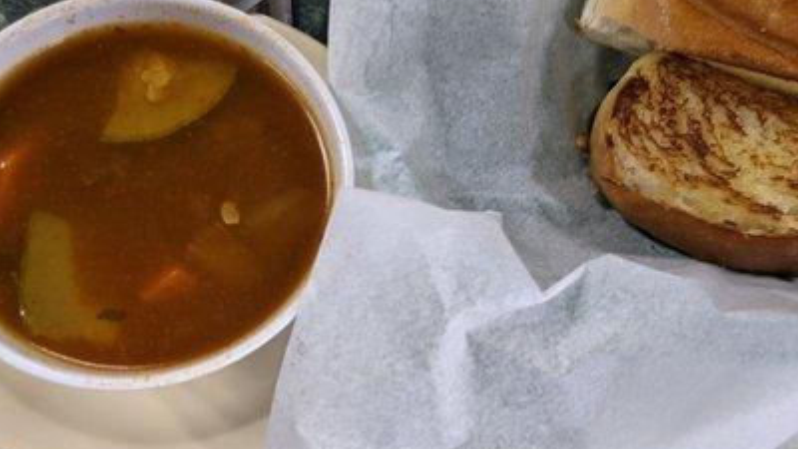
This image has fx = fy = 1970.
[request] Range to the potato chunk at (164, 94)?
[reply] Roughly 605 mm.
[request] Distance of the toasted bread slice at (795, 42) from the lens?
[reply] Looks like 596 mm.
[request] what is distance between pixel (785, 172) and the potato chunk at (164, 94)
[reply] 194 mm
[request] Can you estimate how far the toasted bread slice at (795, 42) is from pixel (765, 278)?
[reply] 77 mm or so.
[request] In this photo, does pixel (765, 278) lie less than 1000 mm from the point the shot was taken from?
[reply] yes
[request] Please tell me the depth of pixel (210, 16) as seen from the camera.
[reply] 597 mm.
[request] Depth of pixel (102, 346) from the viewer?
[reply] Estimated at 600 mm.
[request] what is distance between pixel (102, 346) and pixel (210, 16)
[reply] About 105 mm.
